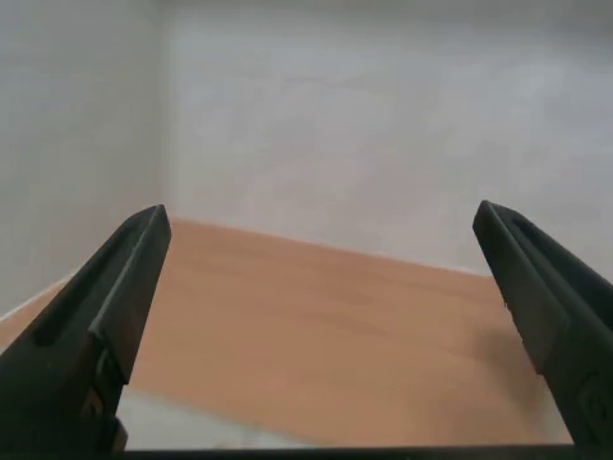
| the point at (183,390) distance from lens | 22.2 inches |
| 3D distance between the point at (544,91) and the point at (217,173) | 30.5 inches |
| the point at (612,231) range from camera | 36.1 inches |
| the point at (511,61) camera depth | 33.8 inches |
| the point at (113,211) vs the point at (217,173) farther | the point at (217,173) |
